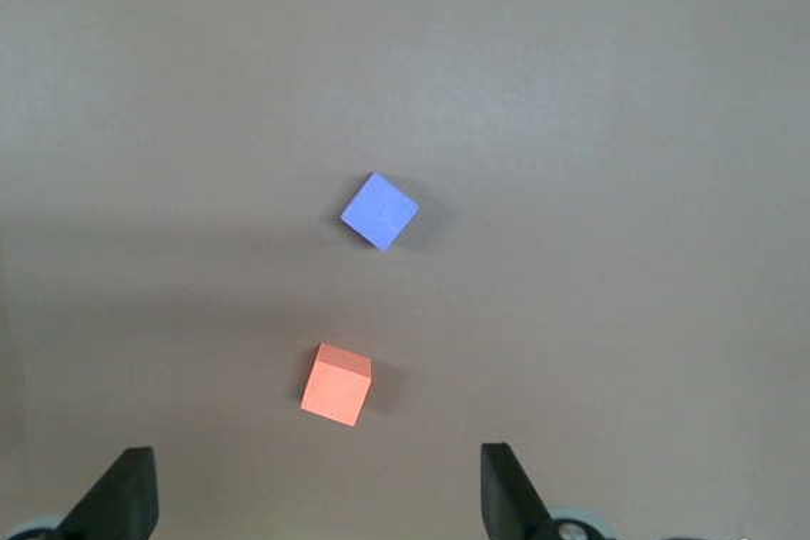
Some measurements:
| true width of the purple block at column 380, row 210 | 6 centimetres |
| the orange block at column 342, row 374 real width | 6 centimetres |
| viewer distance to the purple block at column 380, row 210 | 57 centimetres |
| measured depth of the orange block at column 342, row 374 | 60 centimetres |
